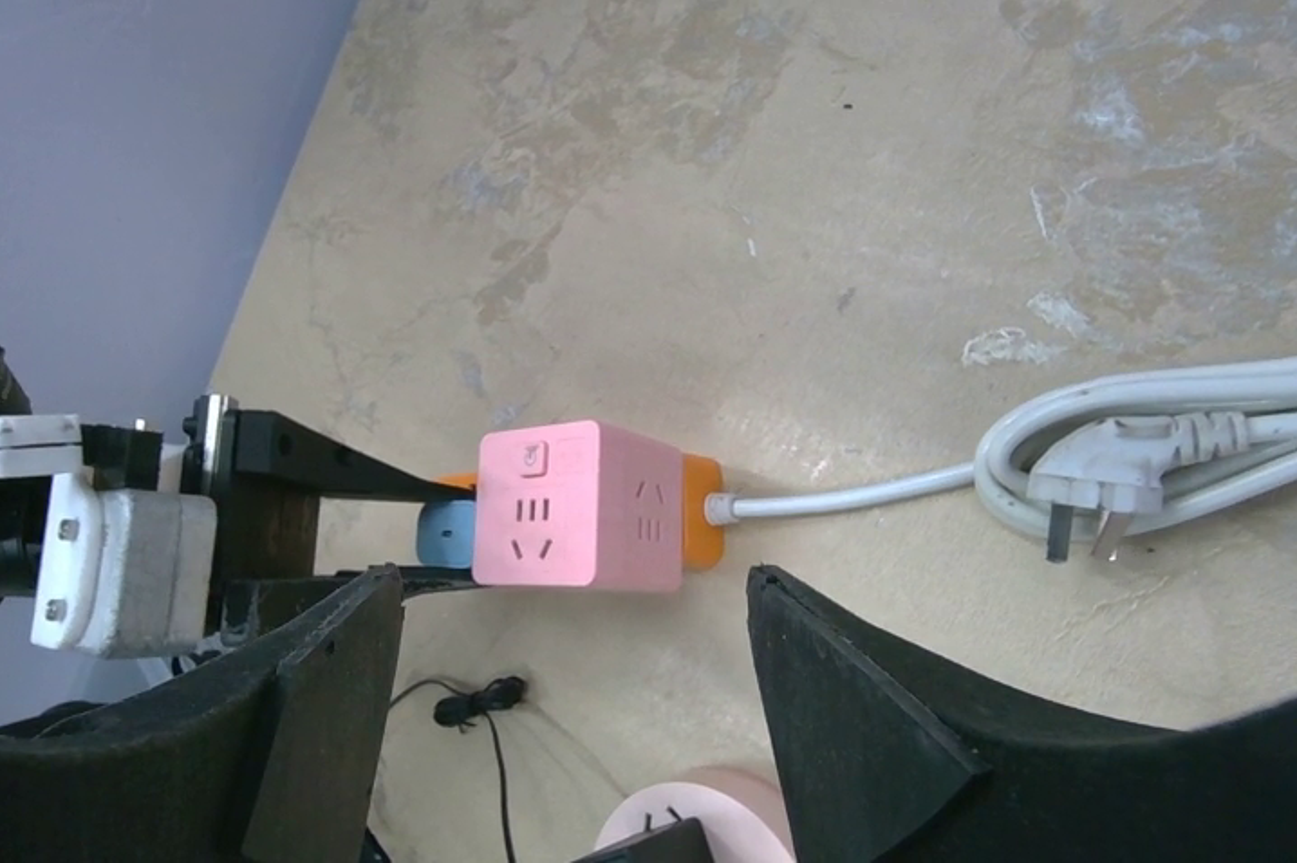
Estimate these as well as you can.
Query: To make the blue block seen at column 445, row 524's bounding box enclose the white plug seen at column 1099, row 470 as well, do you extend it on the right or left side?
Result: right
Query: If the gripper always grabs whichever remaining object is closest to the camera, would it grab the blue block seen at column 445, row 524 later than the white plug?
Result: yes
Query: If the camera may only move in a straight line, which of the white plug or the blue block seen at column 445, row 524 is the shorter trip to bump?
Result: the white plug
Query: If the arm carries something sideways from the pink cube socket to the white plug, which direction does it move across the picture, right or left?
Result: right
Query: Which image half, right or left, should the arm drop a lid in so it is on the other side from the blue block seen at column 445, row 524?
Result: right
